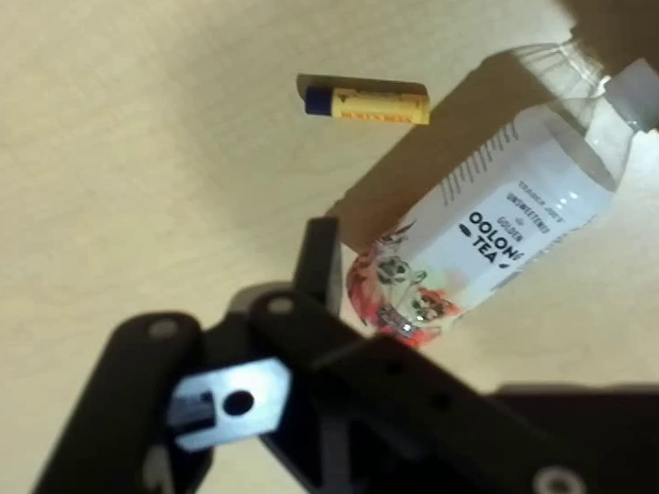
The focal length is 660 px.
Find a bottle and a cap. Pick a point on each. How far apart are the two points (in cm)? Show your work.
Bottle: pixel (525, 192), depth ≈ 32.6 cm
Cap: pixel (637, 93), depth ≈ 33.6 cm
Gap across the image ≈ 7.7 cm
Depth gap = 33.6 − 32.6 = 1.0 cm
Straight-line distance = √(gap across the image² + depth gap²) = √(7.7² + 1.0²) = 7.8 cm
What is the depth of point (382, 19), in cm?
34.9
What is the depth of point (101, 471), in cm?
7.9
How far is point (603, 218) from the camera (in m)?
0.41
